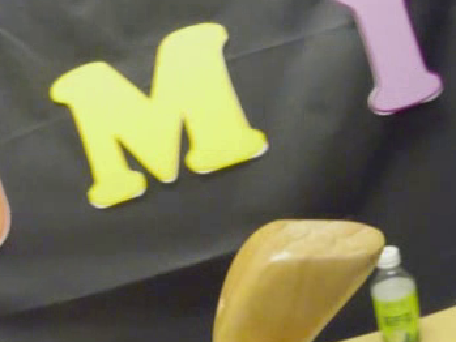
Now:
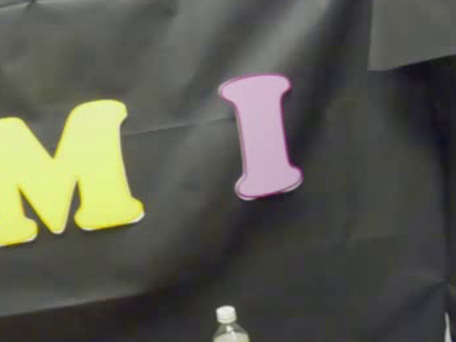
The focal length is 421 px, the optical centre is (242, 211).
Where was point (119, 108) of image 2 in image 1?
[217, 31]
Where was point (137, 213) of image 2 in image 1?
[260, 145]
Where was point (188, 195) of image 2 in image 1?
[316, 117]
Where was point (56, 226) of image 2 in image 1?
[167, 174]
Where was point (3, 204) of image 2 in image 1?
[101, 159]
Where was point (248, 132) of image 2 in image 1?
[374, 38]
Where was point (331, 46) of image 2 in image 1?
out of view
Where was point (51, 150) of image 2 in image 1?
[146, 89]
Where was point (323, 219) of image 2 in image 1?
out of view
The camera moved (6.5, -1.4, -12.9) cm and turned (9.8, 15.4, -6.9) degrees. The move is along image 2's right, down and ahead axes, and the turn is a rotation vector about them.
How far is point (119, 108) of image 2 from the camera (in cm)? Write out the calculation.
Same point in image 1: (217, 31)
Lens distortion: too large to triangulate
Depth: about 89.0 cm
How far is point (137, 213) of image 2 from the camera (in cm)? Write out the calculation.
Same point in image 1: (260, 145)
Lens distortion: too large to triangulate
Depth: about 91.5 cm
